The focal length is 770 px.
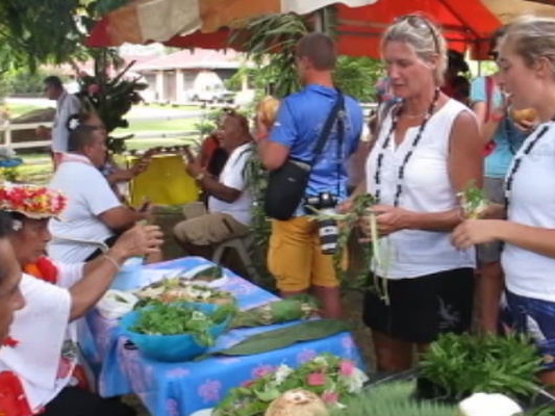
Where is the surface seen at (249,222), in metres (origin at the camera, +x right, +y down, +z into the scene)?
(-0.20, 0.10, 5.55)

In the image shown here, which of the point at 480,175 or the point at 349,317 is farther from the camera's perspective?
the point at 349,317

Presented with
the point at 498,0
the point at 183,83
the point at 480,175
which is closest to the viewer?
the point at 480,175

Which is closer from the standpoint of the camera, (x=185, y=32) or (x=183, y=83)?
(x=185, y=32)

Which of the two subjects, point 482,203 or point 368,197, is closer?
point 482,203

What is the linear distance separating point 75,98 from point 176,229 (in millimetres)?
4021

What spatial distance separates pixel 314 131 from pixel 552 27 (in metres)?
1.98

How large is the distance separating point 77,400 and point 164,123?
1077 inches

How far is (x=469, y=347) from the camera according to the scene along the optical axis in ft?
6.09

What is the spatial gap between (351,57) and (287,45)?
144 cm

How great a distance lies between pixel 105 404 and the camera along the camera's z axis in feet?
9.59

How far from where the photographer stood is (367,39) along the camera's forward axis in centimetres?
672

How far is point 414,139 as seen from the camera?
2.47 meters

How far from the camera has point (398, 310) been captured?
8.51 feet

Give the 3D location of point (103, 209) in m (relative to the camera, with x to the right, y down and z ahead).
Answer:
(-0.90, 0.01, 3.97)

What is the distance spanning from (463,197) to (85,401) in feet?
5.32

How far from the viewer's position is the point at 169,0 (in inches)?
190

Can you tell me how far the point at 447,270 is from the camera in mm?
2524

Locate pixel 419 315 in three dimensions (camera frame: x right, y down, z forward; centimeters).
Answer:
(47, 36, 254)

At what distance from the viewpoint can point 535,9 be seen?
625 cm

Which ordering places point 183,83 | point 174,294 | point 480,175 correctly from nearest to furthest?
point 480,175, point 174,294, point 183,83

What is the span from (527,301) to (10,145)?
16.6 m

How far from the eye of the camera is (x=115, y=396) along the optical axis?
3.05m
